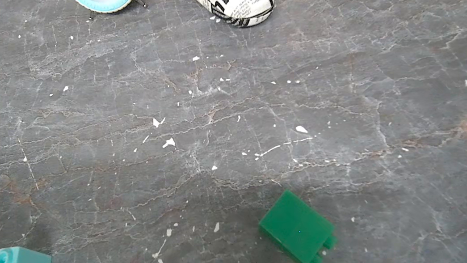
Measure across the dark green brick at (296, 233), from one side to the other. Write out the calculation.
True span: about 3.3 cm
Opposite edges: (283, 250), (315, 211)
Span in the image = sqrt((315 - 283)^2 + (250 - 211)^2) = 50 px
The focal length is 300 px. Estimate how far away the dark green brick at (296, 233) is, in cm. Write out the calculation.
Distance = focal length * true span / span in the image = 300 * 3.3 / 50 = 19.8 cm
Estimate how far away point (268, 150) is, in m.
0.244
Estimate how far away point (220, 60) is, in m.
0.292
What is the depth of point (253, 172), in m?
0.238
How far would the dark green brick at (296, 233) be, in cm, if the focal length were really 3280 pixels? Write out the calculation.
Distance = focal length * true span / span in the image = 3280 * 3.3 / 50 = 216.5 cm
